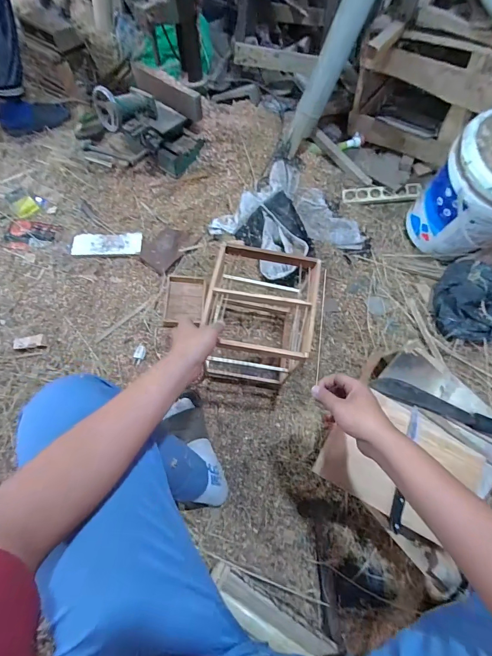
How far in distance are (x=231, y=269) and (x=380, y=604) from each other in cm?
89.1

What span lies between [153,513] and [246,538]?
1.383 ft

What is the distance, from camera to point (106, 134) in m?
1.308

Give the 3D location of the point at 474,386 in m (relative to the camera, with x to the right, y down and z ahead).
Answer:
(0.628, 0.159, 0.909)

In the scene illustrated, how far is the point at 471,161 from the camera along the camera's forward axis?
0.833 m

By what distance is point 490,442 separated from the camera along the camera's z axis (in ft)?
2.264

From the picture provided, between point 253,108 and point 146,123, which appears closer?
point 146,123

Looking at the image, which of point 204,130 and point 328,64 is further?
point 204,130

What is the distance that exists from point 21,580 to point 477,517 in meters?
0.416

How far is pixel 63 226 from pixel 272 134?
0.809 meters

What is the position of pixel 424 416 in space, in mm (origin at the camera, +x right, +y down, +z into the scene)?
(363, 180, 673)

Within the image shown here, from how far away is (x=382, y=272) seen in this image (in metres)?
1.094

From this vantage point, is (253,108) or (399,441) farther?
(253,108)

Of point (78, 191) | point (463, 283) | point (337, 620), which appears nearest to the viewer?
point (337, 620)

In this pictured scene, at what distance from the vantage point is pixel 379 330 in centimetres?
97.3

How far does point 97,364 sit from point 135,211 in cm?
54.5

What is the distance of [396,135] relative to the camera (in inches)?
47.89

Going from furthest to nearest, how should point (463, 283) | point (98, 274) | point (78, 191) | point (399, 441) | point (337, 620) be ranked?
1. point (78, 191)
2. point (98, 274)
3. point (463, 283)
4. point (337, 620)
5. point (399, 441)

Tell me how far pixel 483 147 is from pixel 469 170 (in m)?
0.091

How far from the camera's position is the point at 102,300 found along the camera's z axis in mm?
1040

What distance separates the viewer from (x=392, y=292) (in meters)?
1.030

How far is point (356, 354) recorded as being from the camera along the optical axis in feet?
3.128

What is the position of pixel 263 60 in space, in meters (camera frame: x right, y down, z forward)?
(0.065, -0.994, 1.251)
